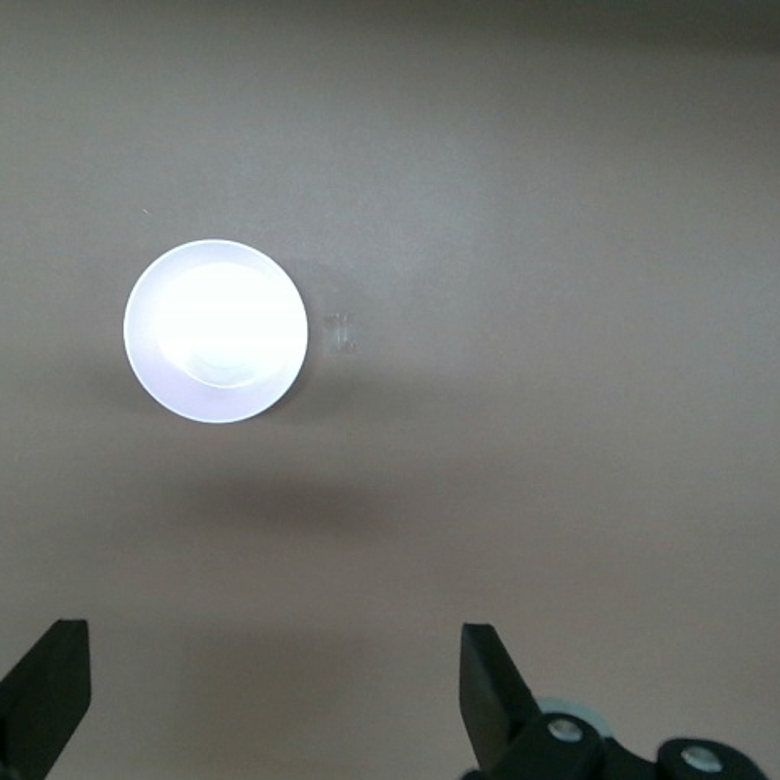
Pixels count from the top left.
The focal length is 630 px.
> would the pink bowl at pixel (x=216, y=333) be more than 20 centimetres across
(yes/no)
No
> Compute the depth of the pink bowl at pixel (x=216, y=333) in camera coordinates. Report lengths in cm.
The pink bowl at pixel (x=216, y=333) lies at roughly 44.9 centimetres from the camera.
